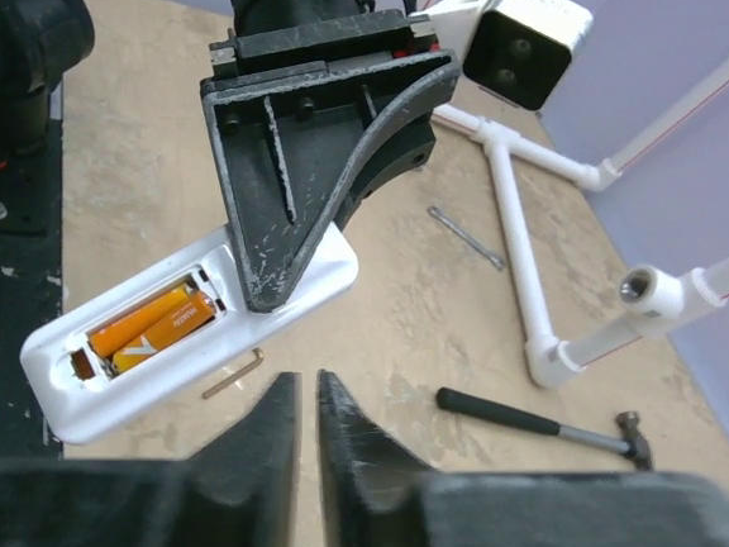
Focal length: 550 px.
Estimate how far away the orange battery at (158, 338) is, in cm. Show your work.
Real size ≈ 4.3 cm
Edges: (115, 371), (210, 299)
Size in the image = √((210 - 115)² + (371 - 299)²) = 119 px
Distance from the camera = focal length × real size / size in the image = 550 × 4.3 / 119 = 19.9 cm
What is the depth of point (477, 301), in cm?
57.6
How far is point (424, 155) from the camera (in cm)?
26.4
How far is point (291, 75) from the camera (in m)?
0.207
